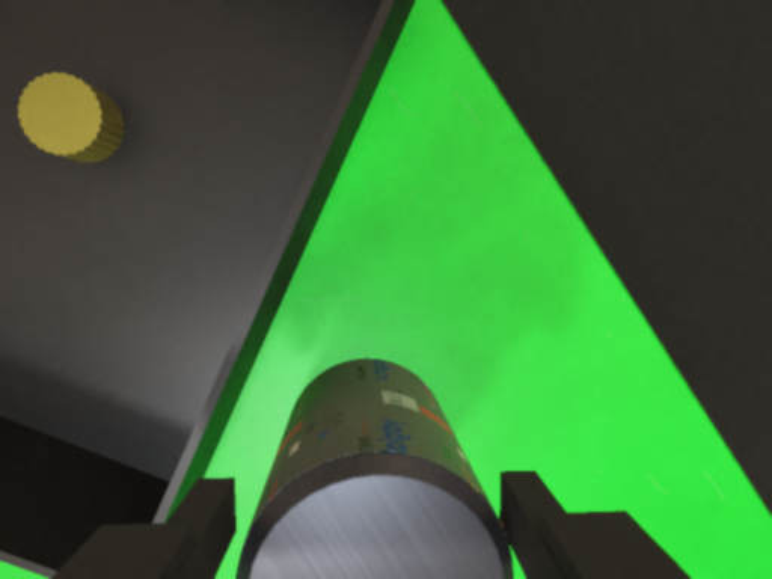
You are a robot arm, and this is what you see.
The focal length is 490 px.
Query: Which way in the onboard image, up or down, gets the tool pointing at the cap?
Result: Up.
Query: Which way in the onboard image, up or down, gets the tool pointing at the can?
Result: Up.
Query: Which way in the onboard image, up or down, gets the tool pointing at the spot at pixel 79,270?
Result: Up.
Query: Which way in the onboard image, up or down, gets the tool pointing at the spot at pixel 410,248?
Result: Up.
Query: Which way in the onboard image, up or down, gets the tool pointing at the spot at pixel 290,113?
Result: Up.
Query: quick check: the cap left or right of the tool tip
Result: Left.
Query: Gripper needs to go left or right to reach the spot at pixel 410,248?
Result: Right.
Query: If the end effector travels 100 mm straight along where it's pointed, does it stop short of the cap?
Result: Nope.
